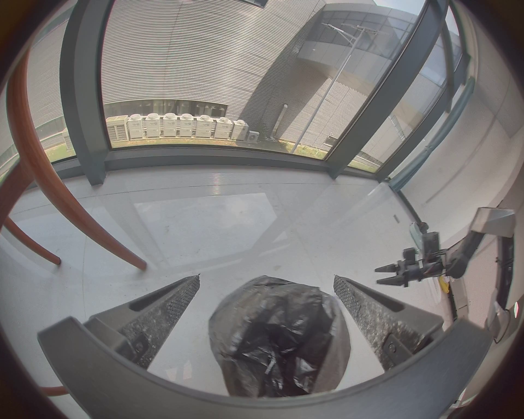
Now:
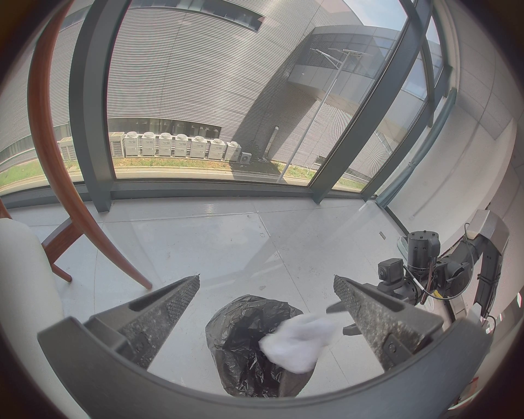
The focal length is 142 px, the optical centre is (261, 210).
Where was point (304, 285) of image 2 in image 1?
[322, 266]
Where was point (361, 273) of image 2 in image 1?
[377, 254]
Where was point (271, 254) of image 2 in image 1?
[286, 229]
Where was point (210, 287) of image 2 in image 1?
[215, 267]
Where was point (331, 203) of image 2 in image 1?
[347, 180]
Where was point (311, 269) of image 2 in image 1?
[329, 248]
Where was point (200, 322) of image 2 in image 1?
[203, 310]
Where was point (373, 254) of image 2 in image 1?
[388, 236]
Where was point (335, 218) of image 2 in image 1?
[351, 196]
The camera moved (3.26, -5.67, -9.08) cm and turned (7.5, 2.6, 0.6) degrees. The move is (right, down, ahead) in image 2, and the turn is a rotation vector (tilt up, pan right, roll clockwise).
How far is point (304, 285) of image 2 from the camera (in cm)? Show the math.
Match in image 1: (322, 266)
Lens distortion: too large to triangulate
Depth ≈ 64.0 cm
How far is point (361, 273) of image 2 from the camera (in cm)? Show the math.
Match in image 1: (377, 254)
Lens distortion: too large to triangulate
Depth ≈ 84.1 cm
